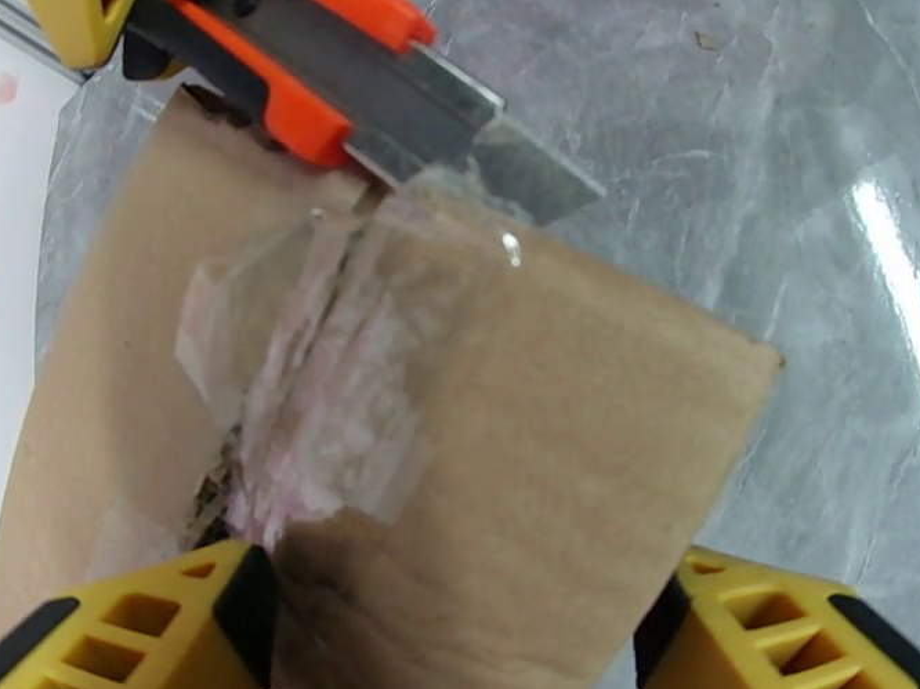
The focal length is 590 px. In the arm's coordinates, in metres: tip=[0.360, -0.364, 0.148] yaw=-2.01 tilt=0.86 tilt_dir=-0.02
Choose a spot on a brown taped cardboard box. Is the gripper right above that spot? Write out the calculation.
Brown taped cardboard box: at (594, 403)
Where the gripper would land: (470, 572)
Gap right in the image ≈ 0.025 m
Gap up in the image ≈ 0.027 m
Image right, in the arm's axes = (cos(yaw), sin(yaw)) = (cos(-2.01), sin(-2.01)) = (-0.425, -0.905)
Image up, in the arm's axes = (-sin(yaw), cos(yaw)) = (0.905, -0.425)
Move = gap right × image right + gap up × image up = 0.025 × (-0.425, -0.905) + 0.027 × (0.905, -0.425) = (0.014, -0.034) m
New position = tip + move = (0.360, -0.364) + (0.014, -0.034) = (0.374, -0.398) m
Distance to move = √(0.014² + (-0.034)²) = 0.037 m
Lined up (within 0.02 m)? 0.037 ≥ 0.02, so no
